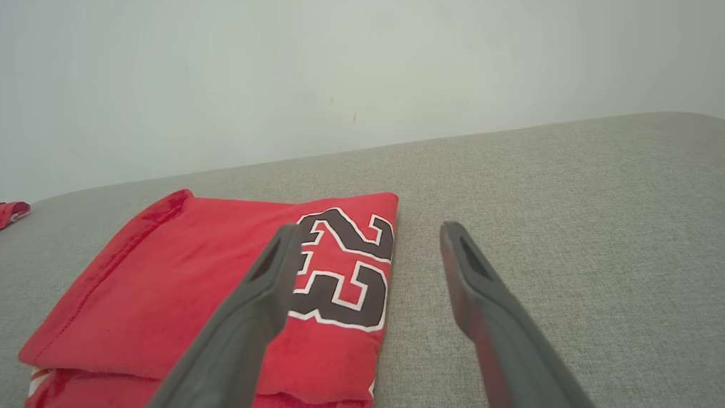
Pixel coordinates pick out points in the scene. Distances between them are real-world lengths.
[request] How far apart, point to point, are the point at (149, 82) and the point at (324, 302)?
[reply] about 62.7 cm
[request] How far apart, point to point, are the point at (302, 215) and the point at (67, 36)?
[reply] about 65.3 cm
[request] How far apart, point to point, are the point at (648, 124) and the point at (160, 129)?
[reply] about 76.6 cm
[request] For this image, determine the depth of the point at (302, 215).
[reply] about 26.4 cm
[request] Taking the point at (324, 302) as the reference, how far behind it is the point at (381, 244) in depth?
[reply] about 3.4 cm
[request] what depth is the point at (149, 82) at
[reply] about 63.8 cm
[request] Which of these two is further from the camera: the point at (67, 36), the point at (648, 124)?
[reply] the point at (67, 36)
